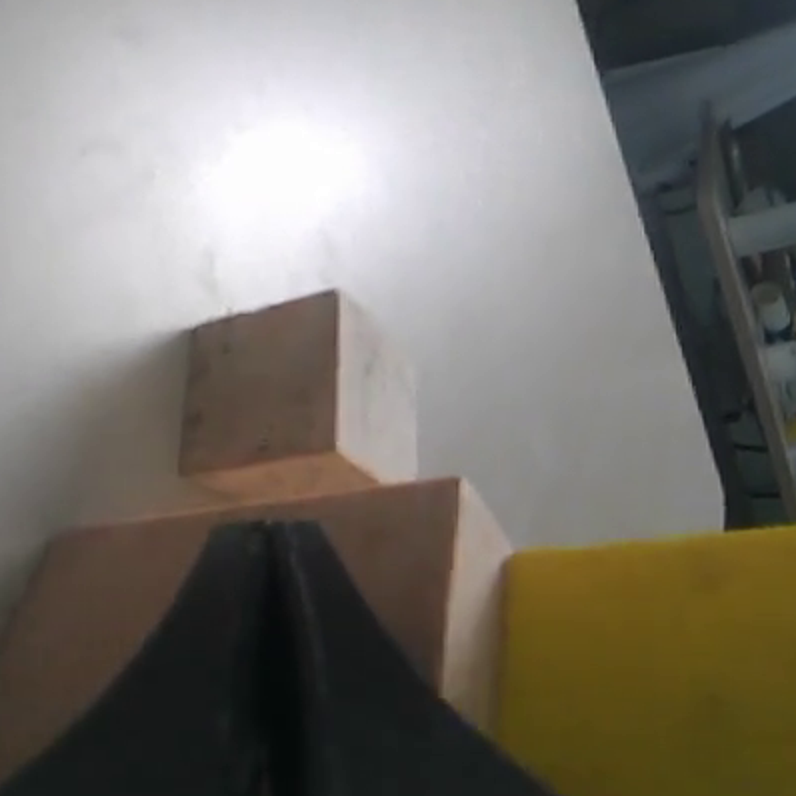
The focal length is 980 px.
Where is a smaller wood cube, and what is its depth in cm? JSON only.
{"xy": [299, 393], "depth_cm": 20.6}
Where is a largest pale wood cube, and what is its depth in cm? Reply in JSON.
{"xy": [423, 549], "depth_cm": 13.1}
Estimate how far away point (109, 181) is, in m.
0.214
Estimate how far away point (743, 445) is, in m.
1.833
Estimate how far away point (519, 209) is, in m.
0.495
